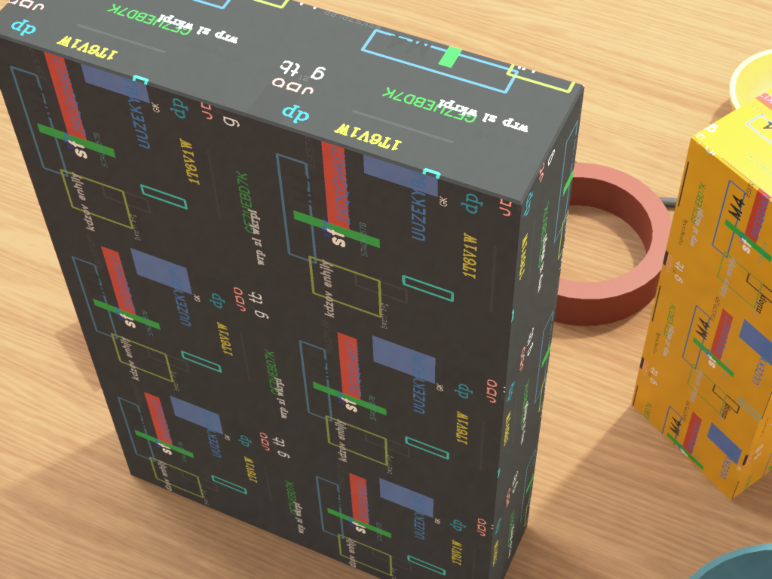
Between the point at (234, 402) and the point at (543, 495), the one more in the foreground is the point at (234, 402).
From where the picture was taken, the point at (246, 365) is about 0.537 meters away.
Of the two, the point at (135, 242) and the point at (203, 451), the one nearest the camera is the point at (135, 242).
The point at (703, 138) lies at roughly 0.538 meters from the camera.
